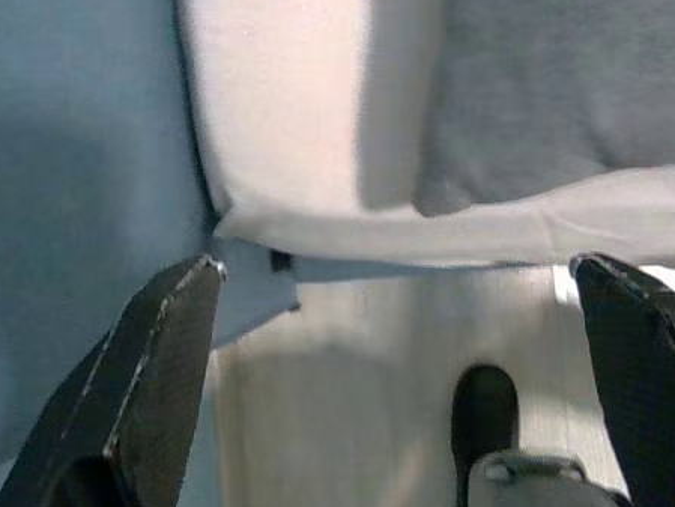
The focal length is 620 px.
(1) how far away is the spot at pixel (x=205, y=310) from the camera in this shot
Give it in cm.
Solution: 10.6 cm
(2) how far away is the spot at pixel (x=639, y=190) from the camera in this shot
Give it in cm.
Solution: 27.0 cm
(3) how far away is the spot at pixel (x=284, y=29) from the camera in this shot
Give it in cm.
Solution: 31.9 cm
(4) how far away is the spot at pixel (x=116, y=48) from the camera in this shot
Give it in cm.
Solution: 27.4 cm
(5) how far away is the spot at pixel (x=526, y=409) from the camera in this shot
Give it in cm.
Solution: 68.7 cm
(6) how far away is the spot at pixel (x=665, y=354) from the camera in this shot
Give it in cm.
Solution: 8.0 cm
